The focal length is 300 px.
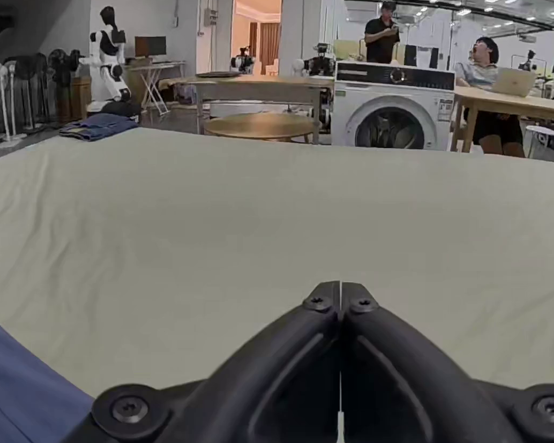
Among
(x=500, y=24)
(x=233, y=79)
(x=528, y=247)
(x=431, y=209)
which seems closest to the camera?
(x=528, y=247)

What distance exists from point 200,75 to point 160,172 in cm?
116.7

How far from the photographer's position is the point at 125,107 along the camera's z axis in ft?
11.003

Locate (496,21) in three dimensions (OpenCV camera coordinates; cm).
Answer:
(551.1, -491.4, 509.2)

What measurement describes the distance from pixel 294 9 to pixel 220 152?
229.45 inches

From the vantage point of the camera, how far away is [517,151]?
1.530m

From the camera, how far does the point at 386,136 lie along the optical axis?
138.8cm

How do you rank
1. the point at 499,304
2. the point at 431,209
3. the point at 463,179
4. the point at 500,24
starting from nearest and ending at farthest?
the point at 499,304, the point at 431,209, the point at 463,179, the point at 500,24

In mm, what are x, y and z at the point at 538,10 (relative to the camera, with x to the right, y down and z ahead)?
(6392, -4962, 4219)

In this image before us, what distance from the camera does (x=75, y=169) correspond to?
727mm

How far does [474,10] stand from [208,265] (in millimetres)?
8553

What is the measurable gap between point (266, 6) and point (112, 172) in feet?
21.679

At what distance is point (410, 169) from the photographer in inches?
29.77

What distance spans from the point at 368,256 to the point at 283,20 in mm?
6335

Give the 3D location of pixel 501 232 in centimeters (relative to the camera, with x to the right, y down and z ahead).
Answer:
(39.9, 4.1, 45.3)

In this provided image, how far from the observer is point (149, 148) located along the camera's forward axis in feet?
3.014

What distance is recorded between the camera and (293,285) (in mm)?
393

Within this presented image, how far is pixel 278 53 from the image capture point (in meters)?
5.674

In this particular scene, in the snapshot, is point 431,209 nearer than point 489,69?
Yes

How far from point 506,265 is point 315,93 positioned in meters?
1.350

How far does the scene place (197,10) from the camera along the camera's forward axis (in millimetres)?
4934

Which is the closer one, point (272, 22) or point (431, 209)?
point (431, 209)

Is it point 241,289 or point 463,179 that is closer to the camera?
point 241,289
